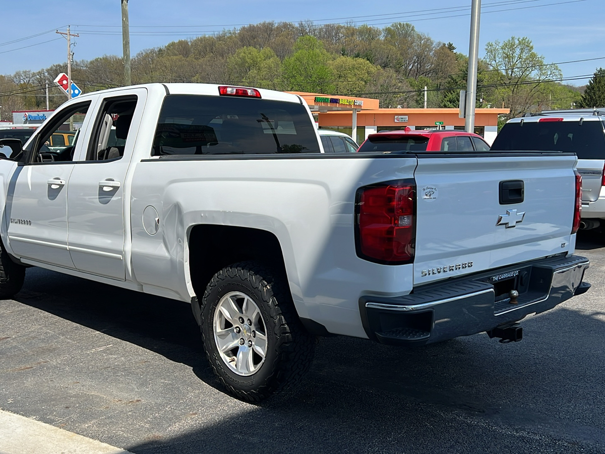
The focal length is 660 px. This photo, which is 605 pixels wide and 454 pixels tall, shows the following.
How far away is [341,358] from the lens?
5.00 meters

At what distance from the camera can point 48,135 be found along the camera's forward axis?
6037 mm

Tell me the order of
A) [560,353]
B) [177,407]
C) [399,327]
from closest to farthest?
[399,327] < [177,407] < [560,353]

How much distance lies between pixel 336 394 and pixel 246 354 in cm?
65

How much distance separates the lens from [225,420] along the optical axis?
3.86 meters

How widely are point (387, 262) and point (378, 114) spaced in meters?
56.7

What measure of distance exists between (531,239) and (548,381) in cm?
103

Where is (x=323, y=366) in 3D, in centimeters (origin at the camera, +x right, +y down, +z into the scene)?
(15, 102, 481)

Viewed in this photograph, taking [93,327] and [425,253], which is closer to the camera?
[425,253]

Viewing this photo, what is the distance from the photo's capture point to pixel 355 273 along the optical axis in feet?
11.3

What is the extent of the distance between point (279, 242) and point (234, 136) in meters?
1.79

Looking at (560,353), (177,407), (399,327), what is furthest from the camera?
(560,353)

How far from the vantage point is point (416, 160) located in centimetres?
340

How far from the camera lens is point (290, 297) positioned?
393cm

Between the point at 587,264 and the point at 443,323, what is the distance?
174 centimetres

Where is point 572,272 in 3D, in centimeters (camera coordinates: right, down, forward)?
(181, 31, 440)

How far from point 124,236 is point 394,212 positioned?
2339 millimetres

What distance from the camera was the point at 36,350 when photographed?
17.1 feet

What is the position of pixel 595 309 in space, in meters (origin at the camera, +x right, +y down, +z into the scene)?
(2.90, 0.82, 6.49)

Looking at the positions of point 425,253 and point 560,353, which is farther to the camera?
point 560,353

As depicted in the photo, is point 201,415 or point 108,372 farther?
point 108,372

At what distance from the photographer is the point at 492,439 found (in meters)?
3.57

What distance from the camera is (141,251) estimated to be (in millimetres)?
4693
